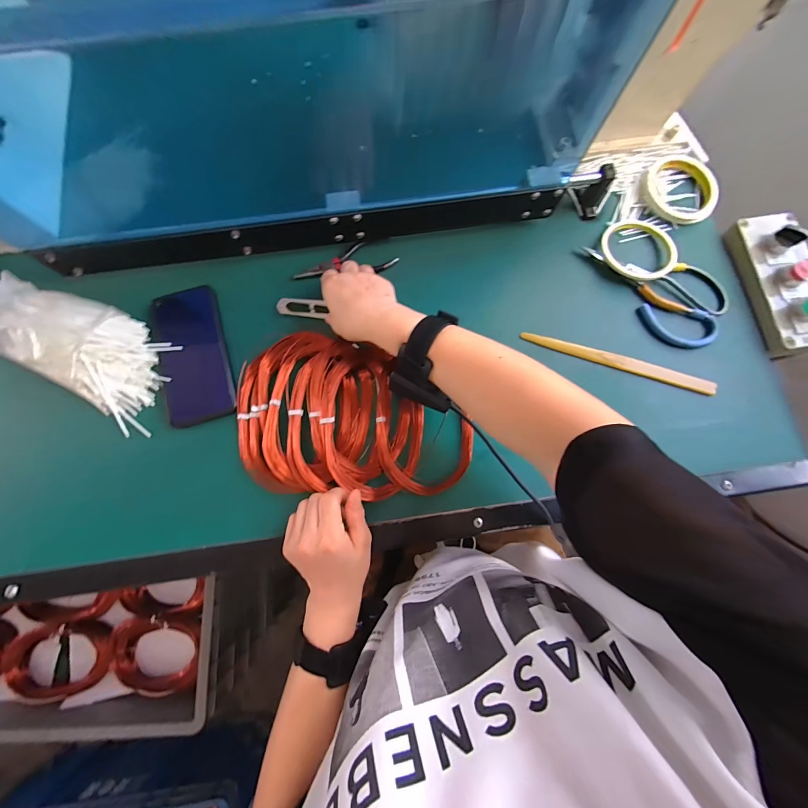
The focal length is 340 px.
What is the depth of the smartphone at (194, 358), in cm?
40.0
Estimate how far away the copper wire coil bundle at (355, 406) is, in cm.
37.7
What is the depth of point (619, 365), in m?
0.402
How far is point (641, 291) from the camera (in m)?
0.413
